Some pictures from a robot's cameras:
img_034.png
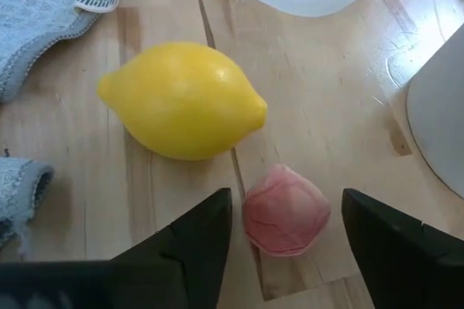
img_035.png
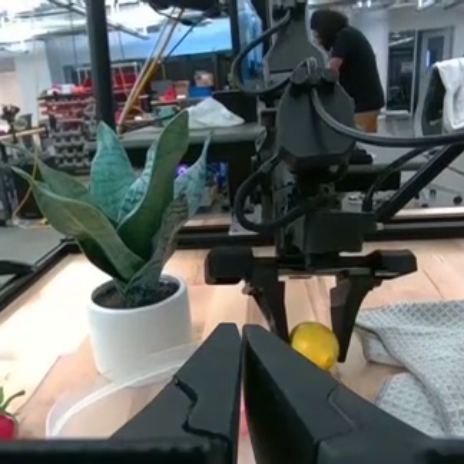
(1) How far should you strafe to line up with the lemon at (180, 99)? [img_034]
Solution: 3.9 centimeters left
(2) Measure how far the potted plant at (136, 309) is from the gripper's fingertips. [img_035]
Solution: 29.0 centimeters
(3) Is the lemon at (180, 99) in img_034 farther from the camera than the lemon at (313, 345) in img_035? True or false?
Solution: false
